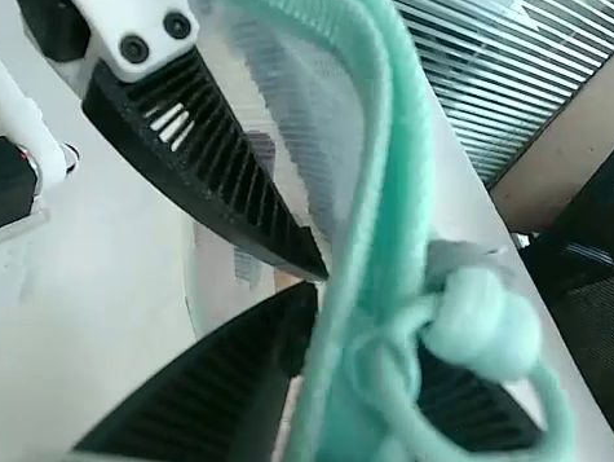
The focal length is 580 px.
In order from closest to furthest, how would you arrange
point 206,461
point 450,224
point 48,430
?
point 206,461 < point 48,430 < point 450,224

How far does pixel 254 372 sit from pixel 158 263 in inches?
11.15

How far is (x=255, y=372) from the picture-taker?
109 millimetres

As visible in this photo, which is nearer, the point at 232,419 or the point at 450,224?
the point at 232,419

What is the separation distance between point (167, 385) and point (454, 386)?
0.156ft

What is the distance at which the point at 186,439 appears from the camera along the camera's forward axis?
0.09 meters

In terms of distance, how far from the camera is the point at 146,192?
0.41m

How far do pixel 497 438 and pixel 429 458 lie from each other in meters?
0.01

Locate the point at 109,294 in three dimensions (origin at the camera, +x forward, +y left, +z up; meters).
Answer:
(0.350, 0.114, -0.036)

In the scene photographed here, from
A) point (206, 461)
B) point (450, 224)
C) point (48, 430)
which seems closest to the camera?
point (206, 461)

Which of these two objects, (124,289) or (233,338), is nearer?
(233,338)

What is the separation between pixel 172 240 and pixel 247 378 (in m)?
0.30

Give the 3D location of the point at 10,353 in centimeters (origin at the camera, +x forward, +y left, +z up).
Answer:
(30.8, 14.9, -6.2)

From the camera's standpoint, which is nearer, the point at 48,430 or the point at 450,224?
the point at 48,430

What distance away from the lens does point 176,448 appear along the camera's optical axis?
0.290 ft

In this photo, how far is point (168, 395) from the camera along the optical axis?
0.318 feet

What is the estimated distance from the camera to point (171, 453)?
0.09m

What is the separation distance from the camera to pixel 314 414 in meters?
0.10

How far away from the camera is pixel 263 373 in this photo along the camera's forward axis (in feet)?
0.36

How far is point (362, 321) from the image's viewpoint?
0.10 meters

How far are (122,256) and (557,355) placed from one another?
1.378ft

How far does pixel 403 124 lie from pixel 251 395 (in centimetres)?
5.5

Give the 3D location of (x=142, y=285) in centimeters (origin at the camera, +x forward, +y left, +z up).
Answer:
(36.5, 10.0, -3.3)
